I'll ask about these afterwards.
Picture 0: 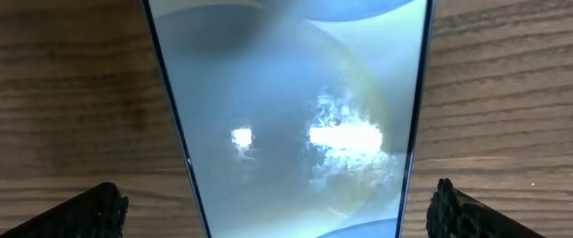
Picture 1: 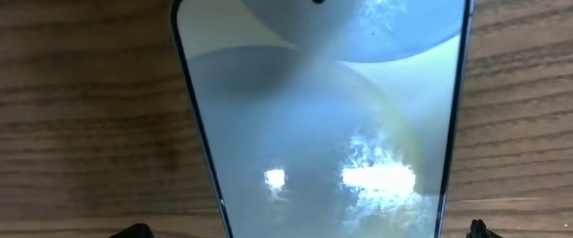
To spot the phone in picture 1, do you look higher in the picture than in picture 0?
No
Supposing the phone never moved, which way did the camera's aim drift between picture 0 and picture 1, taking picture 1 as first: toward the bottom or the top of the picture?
The bottom
